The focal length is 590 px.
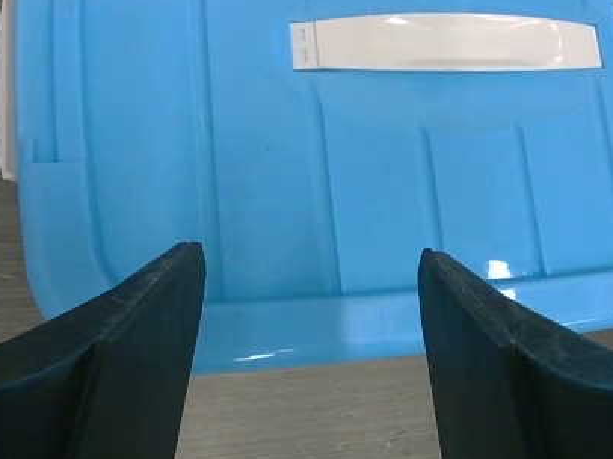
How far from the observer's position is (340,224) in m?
0.221

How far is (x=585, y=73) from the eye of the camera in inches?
9.97

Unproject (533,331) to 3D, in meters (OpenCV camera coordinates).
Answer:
(0.035, 0.016, 0.092)

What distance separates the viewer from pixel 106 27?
20.7 cm

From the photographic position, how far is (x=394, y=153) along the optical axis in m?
0.230

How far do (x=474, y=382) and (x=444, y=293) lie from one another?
2.5 centimetres

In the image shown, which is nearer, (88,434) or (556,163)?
(88,434)

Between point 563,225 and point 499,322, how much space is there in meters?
0.166

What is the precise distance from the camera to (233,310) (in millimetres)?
201

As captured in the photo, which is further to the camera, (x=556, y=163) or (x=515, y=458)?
(x=556, y=163)

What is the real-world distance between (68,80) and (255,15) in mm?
74

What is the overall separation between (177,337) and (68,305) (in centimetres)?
7.8

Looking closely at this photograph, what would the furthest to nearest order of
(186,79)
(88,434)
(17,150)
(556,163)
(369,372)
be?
(369,372) → (556,163) → (186,79) → (17,150) → (88,434)

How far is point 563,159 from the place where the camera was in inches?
9.68

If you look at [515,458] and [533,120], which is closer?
[515,458]

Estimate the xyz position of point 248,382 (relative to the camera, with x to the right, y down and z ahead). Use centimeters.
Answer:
(-3.7, 9.8, 38.8)

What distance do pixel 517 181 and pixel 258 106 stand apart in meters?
0.109

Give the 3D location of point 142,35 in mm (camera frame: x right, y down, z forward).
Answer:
(-59, -70, 211)

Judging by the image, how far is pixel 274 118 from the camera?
22.1 centimetres

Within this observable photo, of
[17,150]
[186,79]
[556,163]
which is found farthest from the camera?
[556,163]

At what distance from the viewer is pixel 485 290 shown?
11.1cm

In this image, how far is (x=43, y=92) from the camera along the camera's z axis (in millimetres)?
194

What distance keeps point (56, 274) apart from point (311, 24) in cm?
13.1
